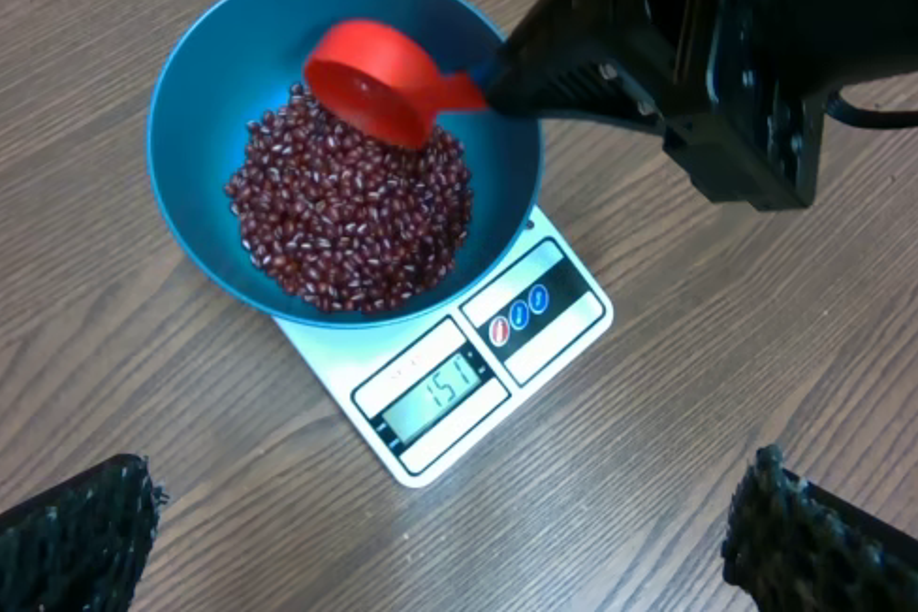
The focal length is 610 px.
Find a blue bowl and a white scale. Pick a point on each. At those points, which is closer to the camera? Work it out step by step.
Blue bowl: pixel (236, 63), depth ≈ 29.0 cm
White scale: pixel (433, 375), depth ≈ 32.3 cm
Depths: 29.0 < 32.3
Closer to the camera: blue bowl
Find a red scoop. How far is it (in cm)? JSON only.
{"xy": [373, 76], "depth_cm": 25.6}
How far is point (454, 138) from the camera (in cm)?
32.8
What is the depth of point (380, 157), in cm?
30.9
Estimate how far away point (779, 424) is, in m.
0.359
